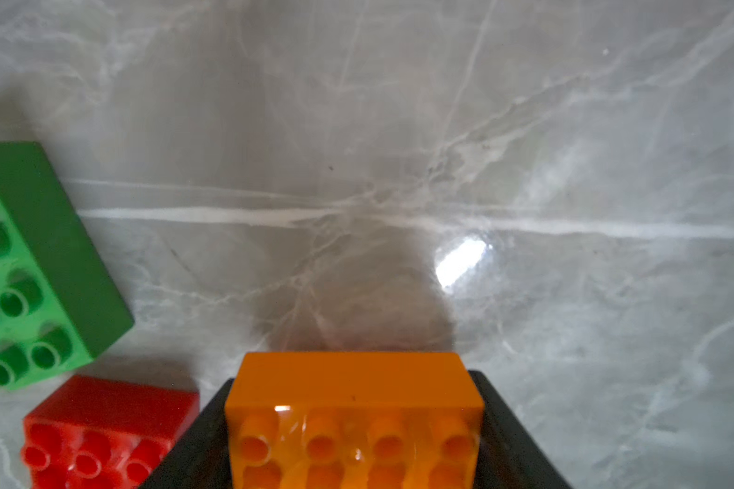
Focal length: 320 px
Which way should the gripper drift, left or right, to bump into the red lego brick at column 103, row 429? Left
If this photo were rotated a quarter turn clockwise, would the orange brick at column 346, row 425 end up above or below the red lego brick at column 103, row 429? Below
